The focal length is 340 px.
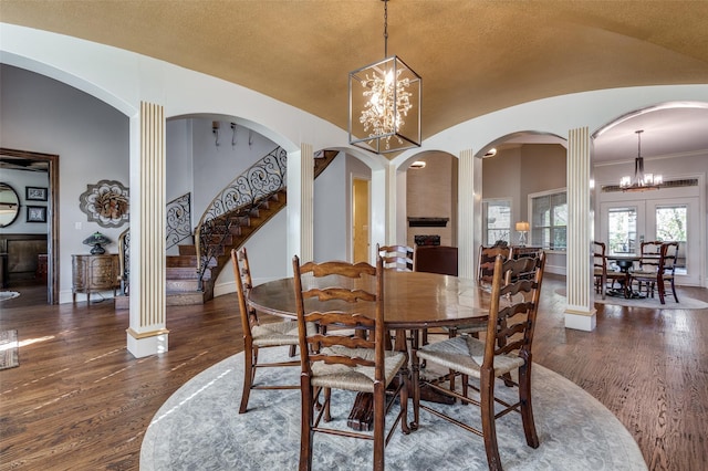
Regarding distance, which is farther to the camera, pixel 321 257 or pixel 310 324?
pixel 321 257

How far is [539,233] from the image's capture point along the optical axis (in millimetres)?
9430

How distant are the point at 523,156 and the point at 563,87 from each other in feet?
20.4

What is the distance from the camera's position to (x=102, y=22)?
8.48 ft

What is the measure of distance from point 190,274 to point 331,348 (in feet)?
14.2

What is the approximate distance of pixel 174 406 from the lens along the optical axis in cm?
215

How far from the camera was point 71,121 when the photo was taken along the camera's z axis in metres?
5.39

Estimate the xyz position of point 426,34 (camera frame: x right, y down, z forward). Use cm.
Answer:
(60, -167, 284)

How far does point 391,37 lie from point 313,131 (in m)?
1.94

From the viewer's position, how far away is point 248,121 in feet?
12.7

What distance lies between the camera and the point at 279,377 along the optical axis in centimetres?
261

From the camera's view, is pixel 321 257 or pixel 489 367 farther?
pixel 321 257

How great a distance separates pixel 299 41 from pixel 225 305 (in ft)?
12.3

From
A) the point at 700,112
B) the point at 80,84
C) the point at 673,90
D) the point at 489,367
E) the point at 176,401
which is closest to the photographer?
the point at 489,367

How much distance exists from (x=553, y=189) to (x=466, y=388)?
8.35 m

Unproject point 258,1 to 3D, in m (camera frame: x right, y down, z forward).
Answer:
(-0.68, -1.66, 2.43)

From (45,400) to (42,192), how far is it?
290 inches

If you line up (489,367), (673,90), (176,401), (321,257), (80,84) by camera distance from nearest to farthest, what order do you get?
(489,367), (176,401), (80,84), (673,90), (321,257)

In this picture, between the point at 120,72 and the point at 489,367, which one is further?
the point at 120,72

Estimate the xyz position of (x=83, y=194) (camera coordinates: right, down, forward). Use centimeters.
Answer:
(-436, -67, 551)

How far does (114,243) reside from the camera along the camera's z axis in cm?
582

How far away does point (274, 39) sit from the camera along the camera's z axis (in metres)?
2.89

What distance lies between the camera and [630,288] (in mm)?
5809
